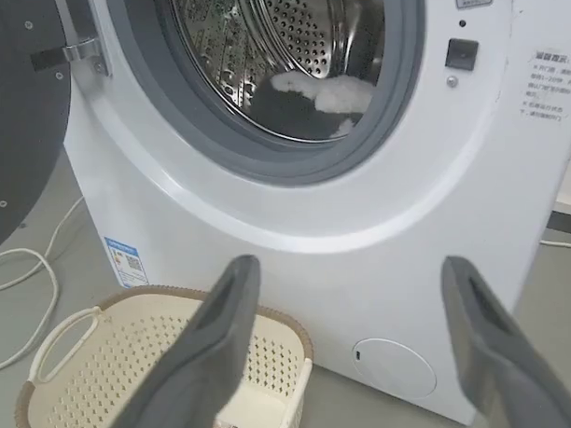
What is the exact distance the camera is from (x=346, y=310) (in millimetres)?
545

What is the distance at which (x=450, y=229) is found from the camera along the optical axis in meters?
0.408

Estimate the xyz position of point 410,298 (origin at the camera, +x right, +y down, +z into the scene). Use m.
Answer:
(0.134, 0.092, 0.480)

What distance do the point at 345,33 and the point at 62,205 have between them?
0.748 meters

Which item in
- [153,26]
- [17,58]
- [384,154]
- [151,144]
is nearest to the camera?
[384,154]

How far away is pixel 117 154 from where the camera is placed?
0.611 meters

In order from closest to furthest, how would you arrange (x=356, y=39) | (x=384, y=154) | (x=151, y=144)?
(x=384, y=154) < (x=151, y=144) < (x=356, y=39)

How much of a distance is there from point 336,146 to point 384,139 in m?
0.050

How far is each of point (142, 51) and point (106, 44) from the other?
0.049m

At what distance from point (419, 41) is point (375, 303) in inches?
11.19

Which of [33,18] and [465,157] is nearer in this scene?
[465,157]

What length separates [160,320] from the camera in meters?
0.644

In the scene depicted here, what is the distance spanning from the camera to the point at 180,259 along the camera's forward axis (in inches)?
26.29

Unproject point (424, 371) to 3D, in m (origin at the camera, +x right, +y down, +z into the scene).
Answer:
(0.168, 0.193, 0.535)

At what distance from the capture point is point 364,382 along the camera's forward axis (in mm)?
608

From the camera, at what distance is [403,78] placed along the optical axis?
37.8 cm

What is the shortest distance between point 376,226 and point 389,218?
1.8cm

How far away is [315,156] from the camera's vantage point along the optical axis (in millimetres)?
467

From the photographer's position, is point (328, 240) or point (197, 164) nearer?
point (328, 240)

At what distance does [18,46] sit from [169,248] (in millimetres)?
299

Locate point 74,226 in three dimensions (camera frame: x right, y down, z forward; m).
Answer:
(-0.451, 0.027, 1.027)

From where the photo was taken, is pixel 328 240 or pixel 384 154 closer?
pixel 384 154

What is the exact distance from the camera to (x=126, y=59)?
53.9cm
